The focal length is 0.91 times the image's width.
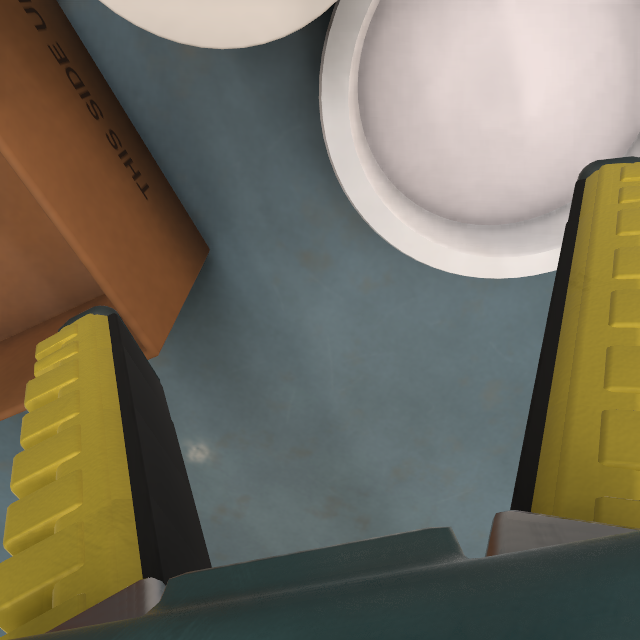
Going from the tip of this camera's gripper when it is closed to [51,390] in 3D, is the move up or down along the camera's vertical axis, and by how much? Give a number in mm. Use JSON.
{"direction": "down", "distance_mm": 21}

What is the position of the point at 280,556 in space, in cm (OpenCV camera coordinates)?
(-0.4, 2.5, 6.1)

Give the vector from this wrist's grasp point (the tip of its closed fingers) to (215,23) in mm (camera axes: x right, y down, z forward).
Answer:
(-33, -71, 15)

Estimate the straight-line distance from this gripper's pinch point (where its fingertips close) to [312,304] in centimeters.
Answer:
18.2

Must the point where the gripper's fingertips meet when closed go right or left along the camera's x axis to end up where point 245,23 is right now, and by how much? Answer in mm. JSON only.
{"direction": "left", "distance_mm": 25}

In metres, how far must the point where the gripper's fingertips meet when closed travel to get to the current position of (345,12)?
0.110

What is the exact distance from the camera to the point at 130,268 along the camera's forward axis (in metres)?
0.225

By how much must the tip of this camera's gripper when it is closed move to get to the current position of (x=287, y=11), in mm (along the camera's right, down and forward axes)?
(-14, -74, 13)

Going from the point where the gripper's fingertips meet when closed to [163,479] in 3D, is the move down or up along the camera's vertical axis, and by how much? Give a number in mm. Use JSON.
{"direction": "down", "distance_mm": 35}

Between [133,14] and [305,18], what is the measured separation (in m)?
0.045

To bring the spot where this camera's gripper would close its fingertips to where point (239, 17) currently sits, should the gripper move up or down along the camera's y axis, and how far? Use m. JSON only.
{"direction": "up", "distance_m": 0.073}

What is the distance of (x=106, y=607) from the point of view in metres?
0.067

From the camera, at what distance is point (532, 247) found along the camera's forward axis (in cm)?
23.8

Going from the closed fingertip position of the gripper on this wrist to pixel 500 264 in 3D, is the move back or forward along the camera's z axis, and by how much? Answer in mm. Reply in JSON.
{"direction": "forward", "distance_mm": 98}

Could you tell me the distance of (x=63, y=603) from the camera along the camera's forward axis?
0.233 feet

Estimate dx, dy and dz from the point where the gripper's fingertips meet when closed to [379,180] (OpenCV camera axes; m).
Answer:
(0.018, -0.049, 0.096)

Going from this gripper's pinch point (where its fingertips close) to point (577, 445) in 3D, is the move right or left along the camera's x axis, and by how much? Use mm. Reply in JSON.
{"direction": "right", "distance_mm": 24}

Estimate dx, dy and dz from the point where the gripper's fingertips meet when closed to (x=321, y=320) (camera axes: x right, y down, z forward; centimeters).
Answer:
(-0.5, 0.7, 18.6)
